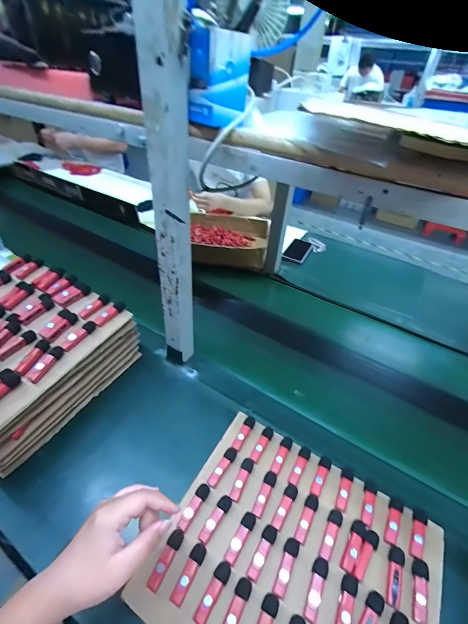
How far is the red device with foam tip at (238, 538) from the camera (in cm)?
41.9
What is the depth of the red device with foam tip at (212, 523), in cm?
43.5
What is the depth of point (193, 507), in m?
0.443
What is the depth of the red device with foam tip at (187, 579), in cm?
39.1
